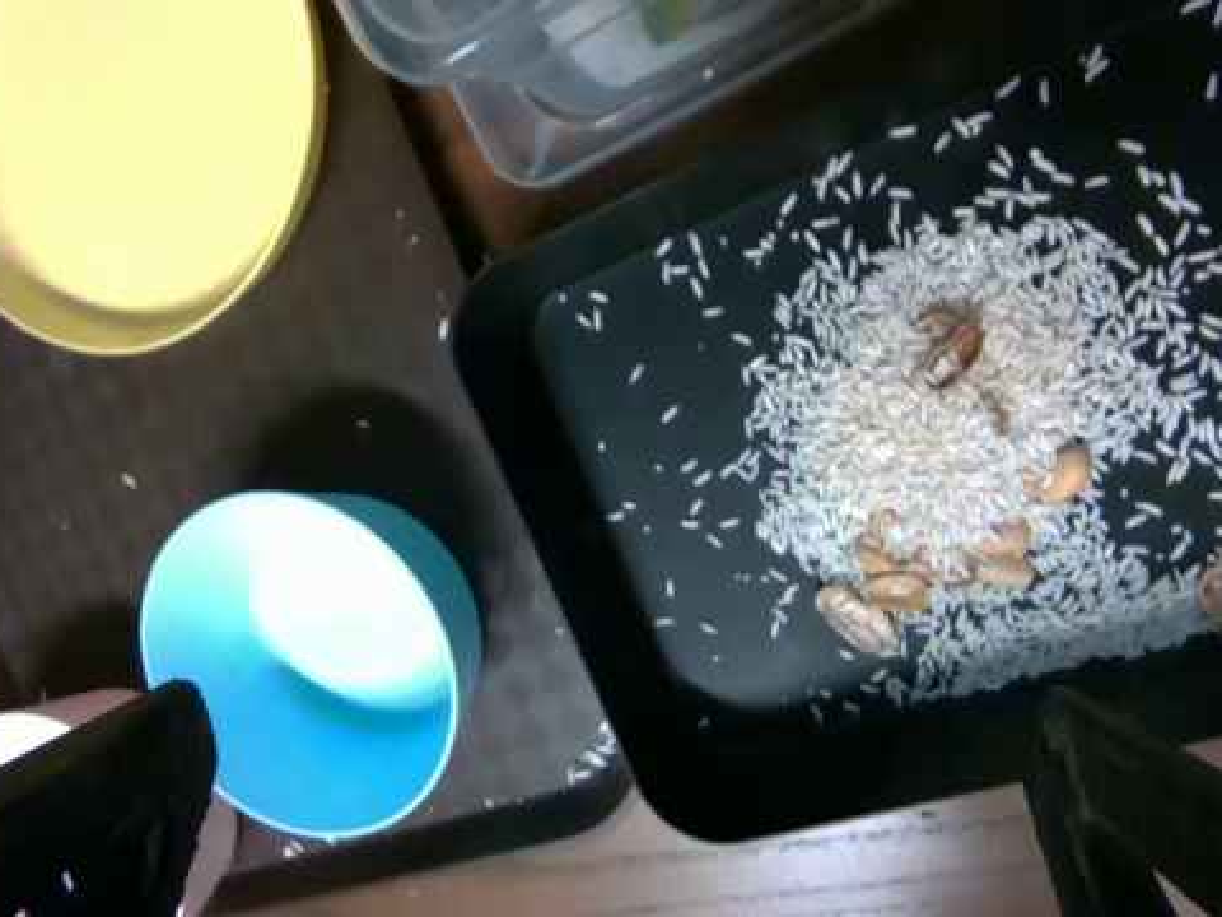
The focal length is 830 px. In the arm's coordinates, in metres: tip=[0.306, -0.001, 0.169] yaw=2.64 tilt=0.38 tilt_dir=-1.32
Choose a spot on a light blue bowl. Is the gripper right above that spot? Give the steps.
Light blue bowl: at (329, 760)
Going straight down, the gripper lands at: (758, 483)
Gap right in the picture ≈ -0.151 m
Gap up in the picture ≈ -0.110 m
Picture right, in the arm's axes = (cos(yaw), sin(yaw)) = (cos(2.64), sin(2.64)) = (-0.877, 0.481)
Picture up, in the arm's axes = (-sin(yaw), cos(yaw)) = (-0.481, -0.877)
Move = gap right × picture right + gap up × picture up = -0.151 × (-0.877, 0.481) + (-0.110) × (-0.481, -0.877) = (0.185, 0.024) m
New position = tip + move = (0.306, -0.001) + (0.185, 0.024) = (0.491, 0.023) m
Distance to move = √(0.185² + 0.024²) = 0.187 m
Lined up (within 0.02 m)? 0.187 ≥ 0.02, so no
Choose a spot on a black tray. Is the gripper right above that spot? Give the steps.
Black tray: at (749, 775)
Going straight down, the gripper lands at: (758, 483)
Gap right in the picture ≈ 0.001 m
Gap up in the picture ≈ -0.098 m
Picture right, in the arm's axes = (cos(yaw), sin(yaw)) = (cos(2.64), sin(2.64)) = (-0.877, 0.481)
Picture up, in the arm's axes = (-sin(yaw), cos(yaw)) = (-0.481, -0.877)
Move = gap right × picture right + gap up × picture up = 0.001 × (-0.877, 0.481) + (-0.098) × (-0.481, -0.877) = (0.046, 0.086) m
New position = tip + move = (0.306, -0.001) + (0.046, 0.086) = (0.352, 0.085) m
Distance to move = √(0.046² + 0.086²) = 0.098 m
Lined up (within 0.02 m)? 0.098 ≥ 0.02, so no
